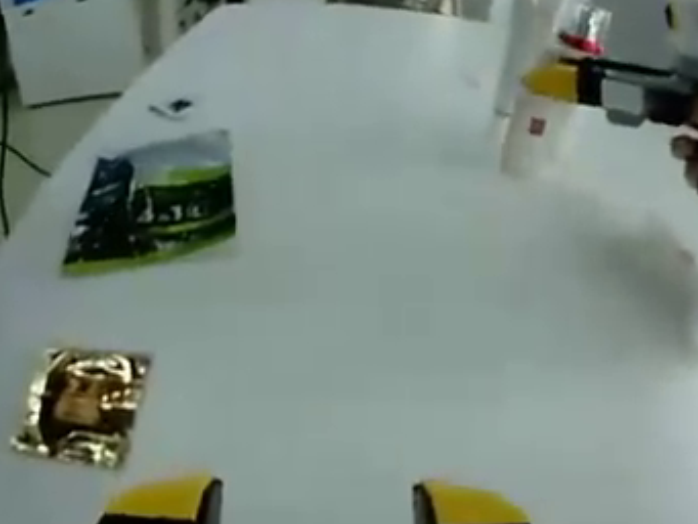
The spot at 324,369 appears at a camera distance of 201mm.
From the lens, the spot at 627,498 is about 156mm away.
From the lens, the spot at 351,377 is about 199mm away.
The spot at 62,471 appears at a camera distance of 143mm.
